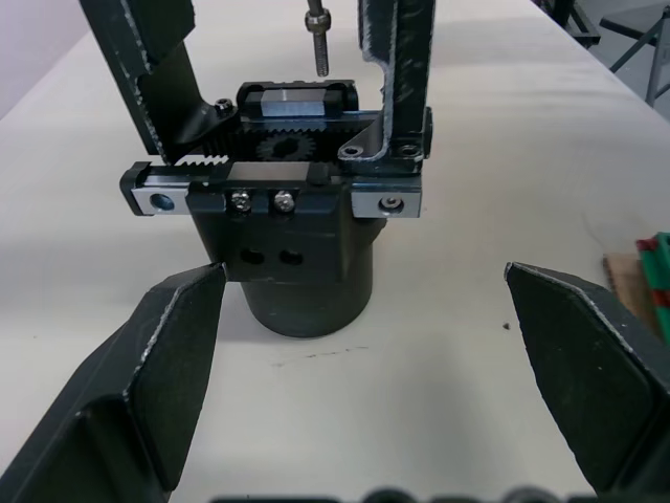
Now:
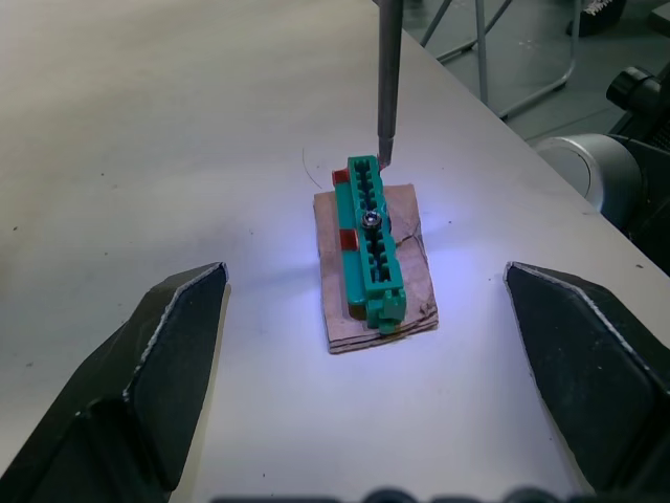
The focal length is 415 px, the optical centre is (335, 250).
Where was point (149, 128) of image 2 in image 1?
[446, 163]
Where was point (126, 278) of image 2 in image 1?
[460, 283]
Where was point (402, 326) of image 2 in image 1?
out of view
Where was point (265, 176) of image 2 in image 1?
[564, 225]
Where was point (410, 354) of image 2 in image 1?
out of view
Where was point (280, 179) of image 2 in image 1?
[578, 230]
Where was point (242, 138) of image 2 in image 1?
[534, 187]
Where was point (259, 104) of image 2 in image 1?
[542, 159]
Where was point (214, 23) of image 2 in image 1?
[481, 77]
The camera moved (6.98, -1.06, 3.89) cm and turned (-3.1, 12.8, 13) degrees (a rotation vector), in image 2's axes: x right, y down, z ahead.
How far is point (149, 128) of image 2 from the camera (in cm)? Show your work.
Match in image 1: (446, 163)
Lens distortion: small
With the camera's turn undone = (446, 163) rotated by (3.1, -12.8, -13) degrees = (328, 130)
Shift in x = 328 − 149 = 179 px
Pixels from centre = 328 − 335 = -7 px
Depth = (focal length × move right − pixels from centre × move ahead) ÷ shift = (415 × 6.98 − (-7) × 3.89) ÷ 179 = (2896.7 − (-27.23)) ÷ 179 = 2923.93 ÷ 179 = 16.3 cm
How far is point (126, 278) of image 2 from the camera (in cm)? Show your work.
Match in image 1: (460, 283)
Lens distortion: small
With the camera's turn undone = (460, 283) rotated by (3.1, -12.8, -13) degrees = (366, 242)
Shift in x = 366 − 126 = 240 px
Pixels from centre = 366 − 335 = 31 px
Depth = (focal length × move right − pixels from centre × move ahead) ÷ shift = (415 × 6.98 − 31 × 3.89) ÷ 240 = (2896.7 − 120.59) ÷ 240 = 2776.11 ÷ 240 = 11.6 cm
